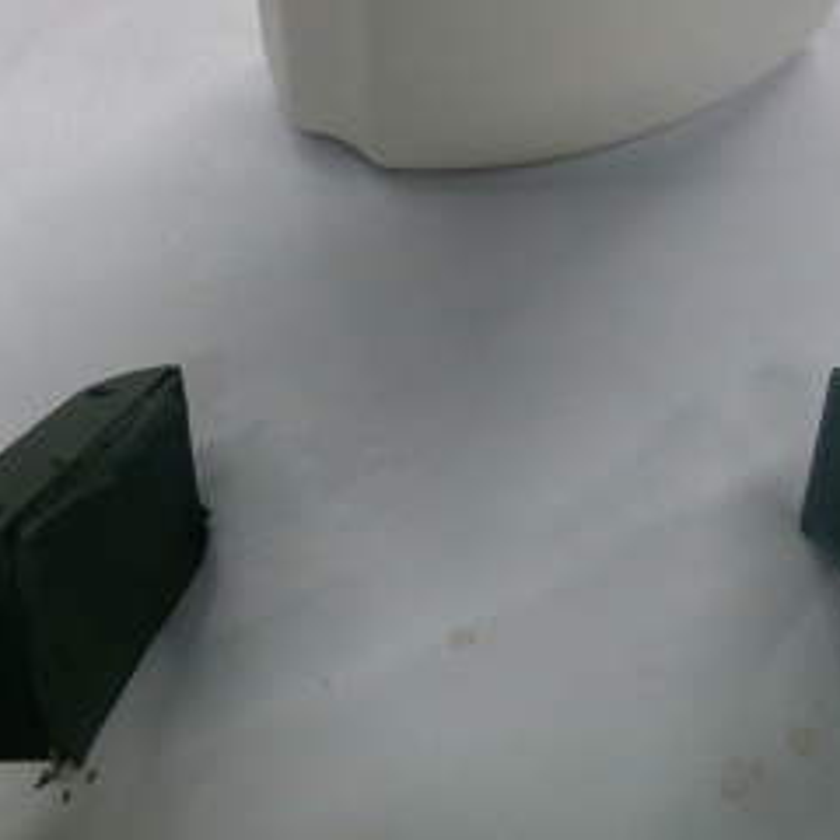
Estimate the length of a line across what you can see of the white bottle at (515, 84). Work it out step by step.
Actual span ≈ 7.9 cm
Edges: (281, 84), (743, 84)
Span in the image = 743 − 281 = 462 px
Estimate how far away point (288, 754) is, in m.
0.090
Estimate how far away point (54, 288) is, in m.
0.116
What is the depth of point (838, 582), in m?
0.098
